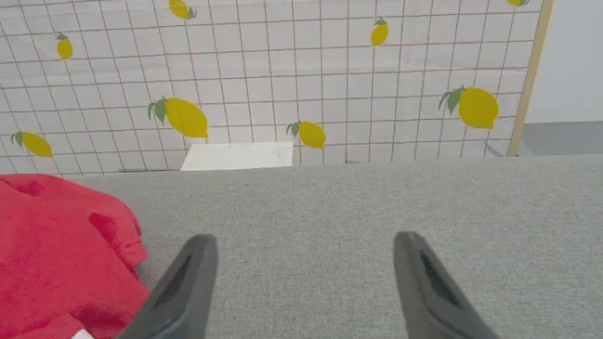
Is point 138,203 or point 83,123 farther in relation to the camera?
point 83,123

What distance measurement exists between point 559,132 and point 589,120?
0.073 m

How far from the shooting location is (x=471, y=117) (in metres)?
0.962

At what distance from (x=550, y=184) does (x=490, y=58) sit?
0.570 metres

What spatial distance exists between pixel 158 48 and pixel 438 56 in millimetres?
533

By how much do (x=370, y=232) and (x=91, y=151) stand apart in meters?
0.845

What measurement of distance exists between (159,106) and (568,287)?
2.748 ft

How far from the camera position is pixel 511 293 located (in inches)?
11.28

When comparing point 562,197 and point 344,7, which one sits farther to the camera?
point 344,7

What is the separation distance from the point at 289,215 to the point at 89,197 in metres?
0.153

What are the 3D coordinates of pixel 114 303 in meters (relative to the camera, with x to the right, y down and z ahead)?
(-0.099, 0.070, 0.232)

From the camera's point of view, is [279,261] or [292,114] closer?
[279,261]

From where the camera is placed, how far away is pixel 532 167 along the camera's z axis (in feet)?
1.408

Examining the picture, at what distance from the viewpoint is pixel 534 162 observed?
0.440m

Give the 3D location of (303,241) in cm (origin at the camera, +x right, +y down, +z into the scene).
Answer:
(0.0, 5.4, 34.0)

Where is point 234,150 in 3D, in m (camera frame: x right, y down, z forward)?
(-0.146, -0.040, 0.980)

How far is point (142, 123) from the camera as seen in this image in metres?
0.975

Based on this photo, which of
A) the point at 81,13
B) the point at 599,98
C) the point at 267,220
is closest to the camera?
the point at 267,220

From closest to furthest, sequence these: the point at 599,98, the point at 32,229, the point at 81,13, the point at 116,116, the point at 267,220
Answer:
the point at 32,229, the point at 267,220, the point at 81,13, the point at 116,116, the point at 599,98

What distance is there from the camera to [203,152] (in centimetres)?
98.0

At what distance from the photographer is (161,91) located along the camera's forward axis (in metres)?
0.937

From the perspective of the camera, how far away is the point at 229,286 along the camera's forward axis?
302 mm

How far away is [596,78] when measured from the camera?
1120 mm
